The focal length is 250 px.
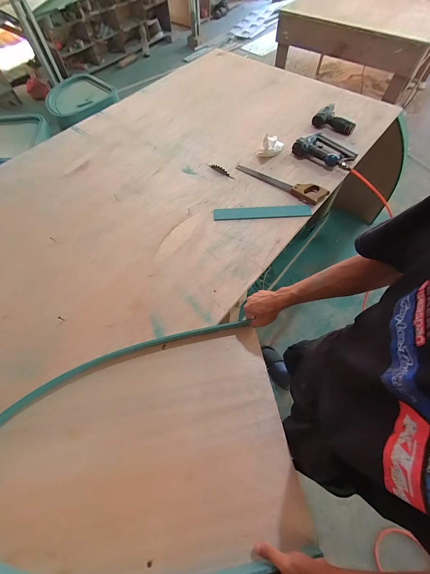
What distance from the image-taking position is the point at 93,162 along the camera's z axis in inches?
42.24

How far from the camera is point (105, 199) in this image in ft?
3.17

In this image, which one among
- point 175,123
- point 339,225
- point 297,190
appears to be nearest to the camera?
point 297,190

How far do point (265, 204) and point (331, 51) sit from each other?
58.91 inches

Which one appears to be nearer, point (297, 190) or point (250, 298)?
point (250, 298)

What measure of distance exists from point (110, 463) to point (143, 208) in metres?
0.80

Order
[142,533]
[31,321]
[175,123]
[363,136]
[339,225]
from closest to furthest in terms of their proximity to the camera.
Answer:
[142,533] → [31,321] → [363,136] → [175,123] → [339,225]

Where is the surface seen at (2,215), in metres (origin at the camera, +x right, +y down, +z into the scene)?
(-0.868, -0.292, 1.010)

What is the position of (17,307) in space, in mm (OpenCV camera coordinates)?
(-614, 65, 767)

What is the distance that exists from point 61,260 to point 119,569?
2.639 ft

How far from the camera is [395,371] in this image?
284mm

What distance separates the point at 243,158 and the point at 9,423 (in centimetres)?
116.2

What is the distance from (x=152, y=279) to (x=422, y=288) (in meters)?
0.68

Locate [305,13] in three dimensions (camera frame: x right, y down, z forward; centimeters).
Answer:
(61.6, -186.0, 168.2)

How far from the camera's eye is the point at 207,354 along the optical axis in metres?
0.67

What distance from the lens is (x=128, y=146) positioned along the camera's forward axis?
1134 mm

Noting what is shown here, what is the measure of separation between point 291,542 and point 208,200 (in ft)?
3.25

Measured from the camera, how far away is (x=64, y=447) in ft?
1.85

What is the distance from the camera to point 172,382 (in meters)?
0.63

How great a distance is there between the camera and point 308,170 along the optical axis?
100.9 cm

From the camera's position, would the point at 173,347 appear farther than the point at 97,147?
No

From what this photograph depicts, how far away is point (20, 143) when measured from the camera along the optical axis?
180.3 cm

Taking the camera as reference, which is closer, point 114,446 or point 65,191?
point 114,446
